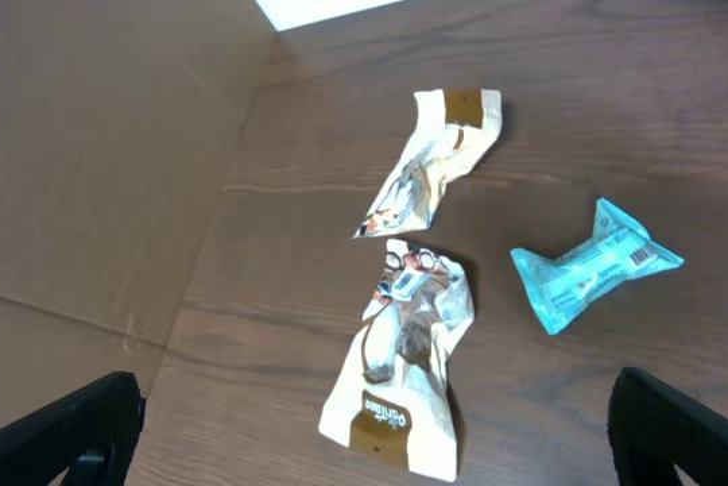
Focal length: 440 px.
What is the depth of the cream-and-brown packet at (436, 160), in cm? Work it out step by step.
Physical size ≈ 17.8 cm
Edges: (407, 230), (467, 90)
Size in the image = sqrt((467 - 407)^2 + (230 - 90)^2) = 152 px
Distance = focal length * physical size / size in the image = 440 * 17.8 / 152 = 51.5 cm
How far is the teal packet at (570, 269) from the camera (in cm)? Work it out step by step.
Physical size ≈ 11.3 cm
Edges: (528, 293), (645, 229)
Size in the image = sqrt((645 - 528)^2 + (293 - 229)^2) = 133 px
Distance = focal length * physical size / size in the image = 440 * 11.3 / 133 = 37.4 cm
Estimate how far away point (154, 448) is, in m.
0.57
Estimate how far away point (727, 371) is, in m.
0.34
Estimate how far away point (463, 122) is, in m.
0.50
